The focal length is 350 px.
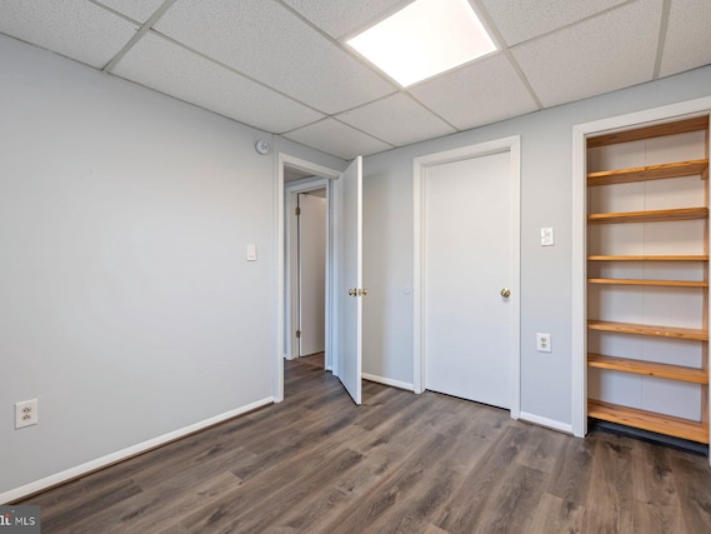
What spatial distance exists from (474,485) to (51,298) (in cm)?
236

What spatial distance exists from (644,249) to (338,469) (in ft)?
7.84

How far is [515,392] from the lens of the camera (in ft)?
8.39

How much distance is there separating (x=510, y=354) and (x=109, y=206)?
280 cm

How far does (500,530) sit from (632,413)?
55.8 inches

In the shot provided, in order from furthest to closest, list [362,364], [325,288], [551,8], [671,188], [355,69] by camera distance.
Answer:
[325,288], [362,364], [671,188], [355,69], [551,8]

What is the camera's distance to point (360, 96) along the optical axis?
7.25 feet

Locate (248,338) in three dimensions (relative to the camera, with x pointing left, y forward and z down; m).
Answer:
(0.83, 2.65, 0.55)

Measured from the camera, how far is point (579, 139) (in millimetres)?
2267

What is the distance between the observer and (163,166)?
2174 mm

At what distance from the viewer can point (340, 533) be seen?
1.47m

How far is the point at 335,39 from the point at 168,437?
249 centimetres

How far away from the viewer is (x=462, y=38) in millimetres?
1684

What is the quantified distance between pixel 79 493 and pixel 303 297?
2.77m

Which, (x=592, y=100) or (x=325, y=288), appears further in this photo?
(x=325, y=288)

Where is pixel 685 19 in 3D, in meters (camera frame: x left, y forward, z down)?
(-1.44, 1.52, -1.08)

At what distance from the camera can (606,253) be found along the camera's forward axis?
242 centimetres

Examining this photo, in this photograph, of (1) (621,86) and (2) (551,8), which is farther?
(1) (621,86)

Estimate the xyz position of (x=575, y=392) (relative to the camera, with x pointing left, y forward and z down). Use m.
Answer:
(-1.44, 2.29, 0.82)

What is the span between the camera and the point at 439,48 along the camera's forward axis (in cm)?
177

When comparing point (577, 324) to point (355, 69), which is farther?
point (577, 324)

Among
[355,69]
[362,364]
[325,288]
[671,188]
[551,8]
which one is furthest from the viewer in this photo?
[325,288]

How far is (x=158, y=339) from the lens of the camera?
2.15 metres
